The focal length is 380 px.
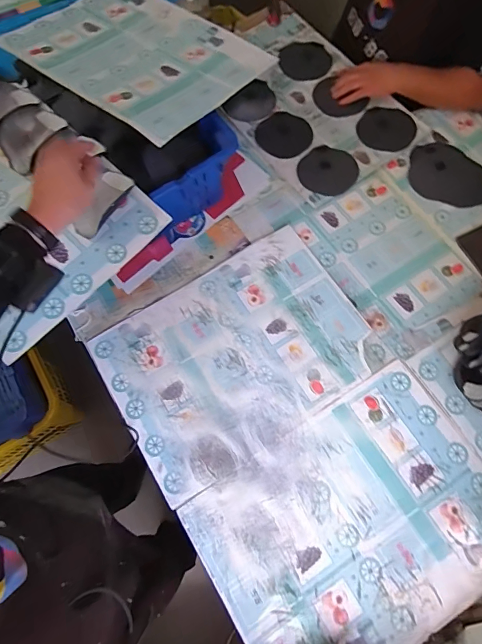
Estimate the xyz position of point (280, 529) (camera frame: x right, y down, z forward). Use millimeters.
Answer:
(74, 385, 713)

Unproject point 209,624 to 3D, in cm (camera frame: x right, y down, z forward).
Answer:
(-11.6, 110.9, 140.8)

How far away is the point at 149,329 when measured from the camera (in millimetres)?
850

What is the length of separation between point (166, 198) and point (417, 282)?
587mm

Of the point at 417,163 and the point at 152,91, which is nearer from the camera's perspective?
the point at 152,91

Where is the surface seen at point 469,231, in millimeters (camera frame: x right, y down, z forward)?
(540, -213, 909)

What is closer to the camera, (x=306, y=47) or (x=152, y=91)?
(x=152, y=91)

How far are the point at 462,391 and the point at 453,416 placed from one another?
5.3cm

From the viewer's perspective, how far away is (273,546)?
27.77 inches

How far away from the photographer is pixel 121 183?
752 mm

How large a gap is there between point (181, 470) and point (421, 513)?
456 millimetres

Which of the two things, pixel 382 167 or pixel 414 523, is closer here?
pixel 414 523

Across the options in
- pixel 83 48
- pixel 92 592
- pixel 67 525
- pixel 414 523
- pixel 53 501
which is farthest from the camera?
pixel 83 48

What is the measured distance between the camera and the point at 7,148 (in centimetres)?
77.5

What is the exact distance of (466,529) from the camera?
698mm

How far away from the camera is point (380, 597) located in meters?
0.67

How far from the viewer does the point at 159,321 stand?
856 millimetres

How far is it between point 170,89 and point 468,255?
2.510ft

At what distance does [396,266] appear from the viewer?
0.89m

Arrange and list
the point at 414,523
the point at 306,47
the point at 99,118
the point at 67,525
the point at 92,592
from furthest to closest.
1. the point at 306,47
2. the point at 99,118
3. the point at 414,523
4. the point at 67,525
5. the point at 92,592

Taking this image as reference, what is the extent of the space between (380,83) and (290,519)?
1.08m

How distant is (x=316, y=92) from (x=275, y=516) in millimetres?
1073

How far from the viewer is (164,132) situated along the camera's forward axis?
76.3 centimetres
